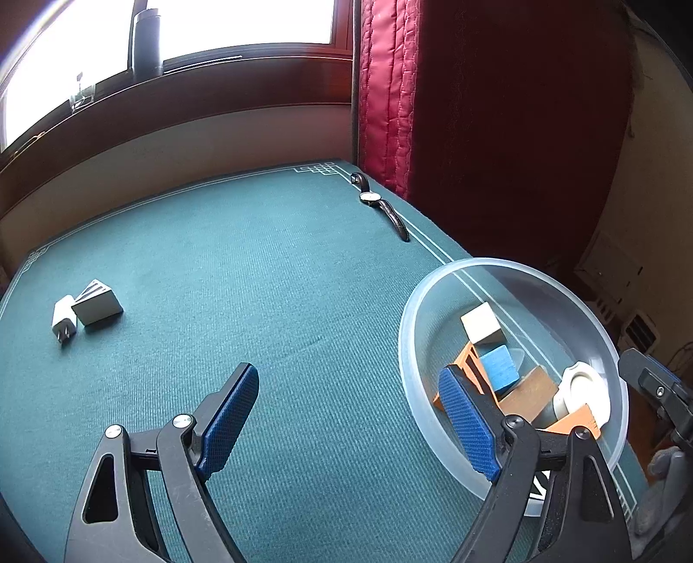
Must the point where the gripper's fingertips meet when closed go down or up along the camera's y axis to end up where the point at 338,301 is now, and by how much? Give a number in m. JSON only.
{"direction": "up", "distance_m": 0.028}

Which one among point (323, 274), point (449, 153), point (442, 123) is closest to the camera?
point (323, 274)

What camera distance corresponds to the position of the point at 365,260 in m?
0.266

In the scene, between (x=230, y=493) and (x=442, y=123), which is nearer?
(x=230, y=493)

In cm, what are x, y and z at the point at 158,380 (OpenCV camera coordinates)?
(-13.8, 6.5, 15.2)

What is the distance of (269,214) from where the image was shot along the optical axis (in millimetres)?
323

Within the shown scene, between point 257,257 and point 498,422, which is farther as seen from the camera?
point 257,257

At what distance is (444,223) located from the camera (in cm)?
42.3

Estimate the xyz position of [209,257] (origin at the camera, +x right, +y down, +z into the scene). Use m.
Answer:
(-0.146, -0.038, 0.256)

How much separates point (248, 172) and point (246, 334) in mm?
373

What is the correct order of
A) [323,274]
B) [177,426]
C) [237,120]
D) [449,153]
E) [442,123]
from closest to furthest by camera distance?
[177,426] → [323,274] → [442,123] → [449,153] → [237,120]

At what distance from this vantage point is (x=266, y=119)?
0.422 meters

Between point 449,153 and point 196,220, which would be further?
point 449,153

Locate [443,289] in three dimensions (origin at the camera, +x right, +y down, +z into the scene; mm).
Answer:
(82, -3, 214)

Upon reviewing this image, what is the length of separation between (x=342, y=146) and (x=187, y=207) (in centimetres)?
35.1

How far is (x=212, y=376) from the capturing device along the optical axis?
16.3cm

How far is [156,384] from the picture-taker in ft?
0.492

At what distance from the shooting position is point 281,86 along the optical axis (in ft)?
1.275

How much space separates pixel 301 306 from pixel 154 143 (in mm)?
462

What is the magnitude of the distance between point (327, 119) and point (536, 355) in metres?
0.545

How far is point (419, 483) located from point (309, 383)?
0.096 meters

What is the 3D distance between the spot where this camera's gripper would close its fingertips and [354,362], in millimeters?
54

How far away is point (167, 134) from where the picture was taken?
1.148 ft

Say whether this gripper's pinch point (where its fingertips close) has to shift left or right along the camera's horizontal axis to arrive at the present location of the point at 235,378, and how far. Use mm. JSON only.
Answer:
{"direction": "left", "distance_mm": 45}

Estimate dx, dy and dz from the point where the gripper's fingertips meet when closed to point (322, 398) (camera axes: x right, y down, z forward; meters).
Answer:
(-0.015, 0.033, 0.030)

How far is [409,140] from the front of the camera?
1.072 feet

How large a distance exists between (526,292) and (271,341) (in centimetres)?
25.0
